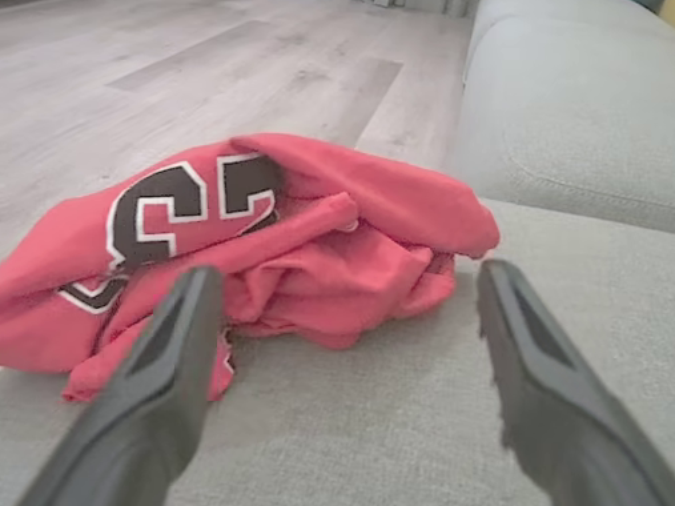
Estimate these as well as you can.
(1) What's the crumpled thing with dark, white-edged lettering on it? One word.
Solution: Jersey
(2) Quick one: depth of the garment at [238, 251] (cm)? Use a full sentence.
Solution: From the viewpoint of this photo, the garment at [238, 251] is 28.6 cm away.
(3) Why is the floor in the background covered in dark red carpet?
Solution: It isn't carpeted; the floor is pale grey wood-look planks.
(4) From where this photo was taken, how far away is the spot at pixel [397, 416] (cm)? Use a full sentence.
Solution: From where the picture was taken, the spot at pixel [397, 416] is about 29.4 cm away.
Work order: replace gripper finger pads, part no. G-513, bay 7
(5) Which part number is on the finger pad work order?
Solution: Part no. G-513
(6) Give me the depth of the spot at pixel [143, 141]. Report lengths in cm. Use a full sentence.
Solution: In camera coordinates, the spot at pixel [143, 141] has a depth of 147.6 cm.
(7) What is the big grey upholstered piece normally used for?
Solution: It's normally used for sitting or lounging on.
(8) So which is further, the spot at pixel [289, 97] or the spot at pixel [526, 53]? Use a full sentence.
Solution: Ranking the spot at pixel [289, 97] and the spot at pixel [526, 53] by depth, the farther comes out as the spot at pixel [289, 97].
